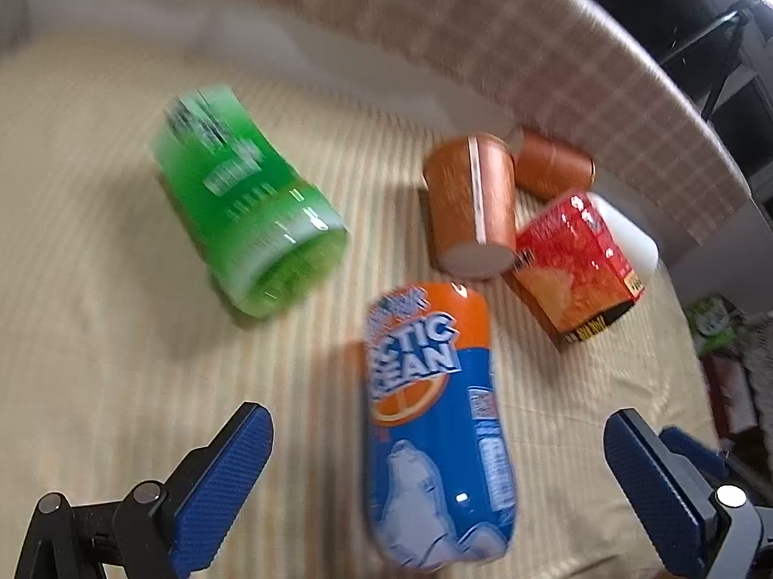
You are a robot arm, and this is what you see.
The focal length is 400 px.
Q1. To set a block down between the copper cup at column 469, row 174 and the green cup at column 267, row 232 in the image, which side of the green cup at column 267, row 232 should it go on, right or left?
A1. Right.

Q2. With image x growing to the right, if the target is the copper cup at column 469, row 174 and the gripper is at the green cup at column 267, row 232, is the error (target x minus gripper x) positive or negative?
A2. Positive.

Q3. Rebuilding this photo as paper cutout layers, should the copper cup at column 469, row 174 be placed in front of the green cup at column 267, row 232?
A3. No.

